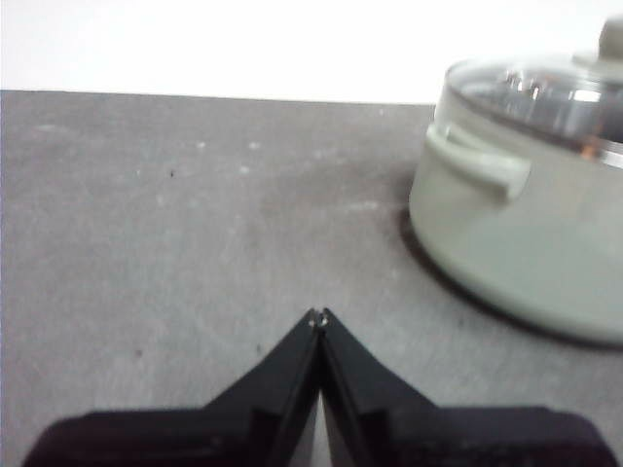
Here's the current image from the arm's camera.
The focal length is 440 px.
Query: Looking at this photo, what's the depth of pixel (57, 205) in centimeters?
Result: ~39.3 cm
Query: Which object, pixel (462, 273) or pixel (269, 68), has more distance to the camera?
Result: pixel (269, 68)
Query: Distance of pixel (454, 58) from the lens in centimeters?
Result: ~74.9 cm
